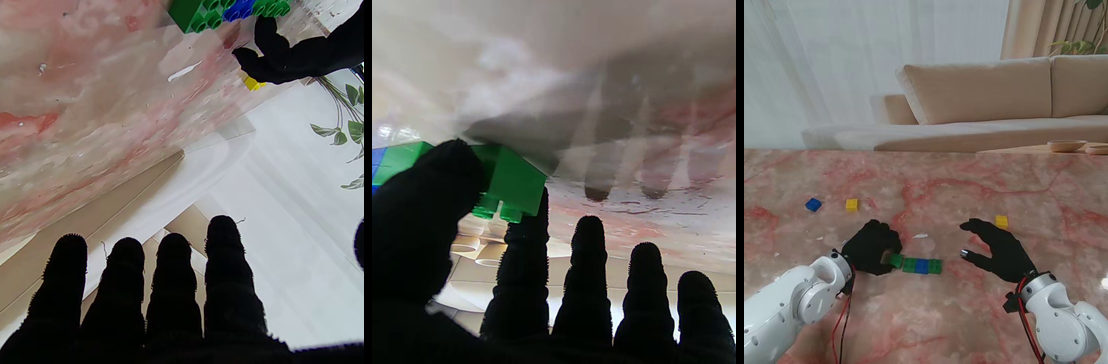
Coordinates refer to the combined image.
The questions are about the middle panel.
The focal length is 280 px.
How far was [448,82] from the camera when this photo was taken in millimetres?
73

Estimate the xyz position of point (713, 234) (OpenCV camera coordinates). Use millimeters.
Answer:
(105, 35, 176)

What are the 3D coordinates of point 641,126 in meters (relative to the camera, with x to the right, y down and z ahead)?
(0.024, -0.015, 0.074)

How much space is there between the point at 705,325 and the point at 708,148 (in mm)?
81

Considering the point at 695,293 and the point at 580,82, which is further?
the point at 695,293

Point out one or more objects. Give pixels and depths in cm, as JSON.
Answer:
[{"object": "separate green brick", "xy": [513, 184], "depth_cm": 11.0}]

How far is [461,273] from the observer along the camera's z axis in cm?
73.9

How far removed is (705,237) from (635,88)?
17.0 centimetres

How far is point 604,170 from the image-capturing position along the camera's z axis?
11.0cm

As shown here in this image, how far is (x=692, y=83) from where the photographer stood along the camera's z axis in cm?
5.5

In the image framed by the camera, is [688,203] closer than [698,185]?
No

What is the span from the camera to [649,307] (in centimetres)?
12.4

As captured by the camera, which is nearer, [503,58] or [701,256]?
[503,58]

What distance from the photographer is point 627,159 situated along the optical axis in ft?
0.312

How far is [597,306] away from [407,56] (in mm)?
116

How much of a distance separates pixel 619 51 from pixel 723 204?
3.90 inches

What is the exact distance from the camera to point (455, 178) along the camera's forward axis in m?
0.080

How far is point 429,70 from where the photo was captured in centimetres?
7.0
